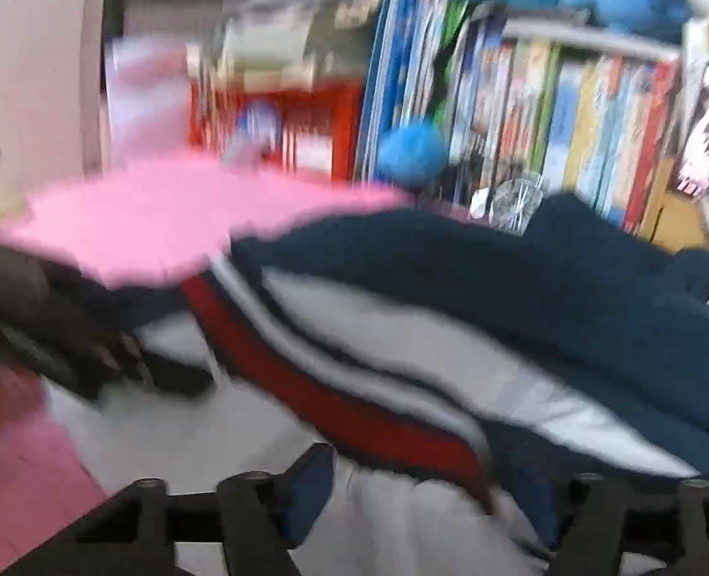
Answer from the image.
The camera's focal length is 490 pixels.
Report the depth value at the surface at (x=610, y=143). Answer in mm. around 462 millimeters
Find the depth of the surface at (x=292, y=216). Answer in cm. around 50.5 centimeters
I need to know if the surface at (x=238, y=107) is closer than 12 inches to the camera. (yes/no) no
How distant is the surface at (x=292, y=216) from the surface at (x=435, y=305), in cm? around 24.8 centimeters
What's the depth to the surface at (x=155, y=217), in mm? around 490 millimeters
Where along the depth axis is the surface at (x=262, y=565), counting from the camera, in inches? around 2.5 inches
